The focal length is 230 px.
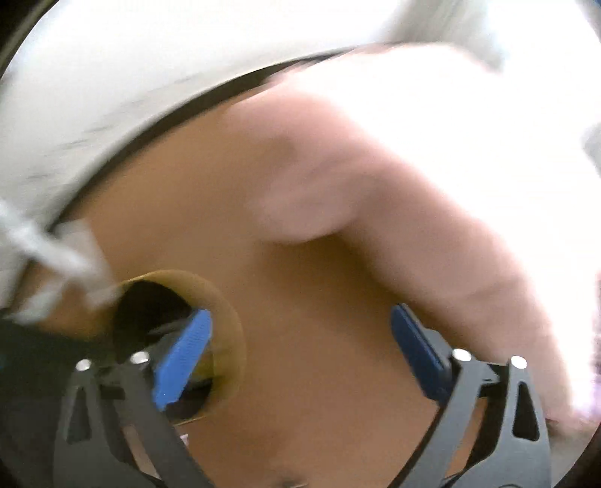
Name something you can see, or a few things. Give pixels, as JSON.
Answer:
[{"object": "pink bedcover", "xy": [376, 180]}]

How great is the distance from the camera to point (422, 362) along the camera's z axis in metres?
0.080

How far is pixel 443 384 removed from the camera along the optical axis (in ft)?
0.199
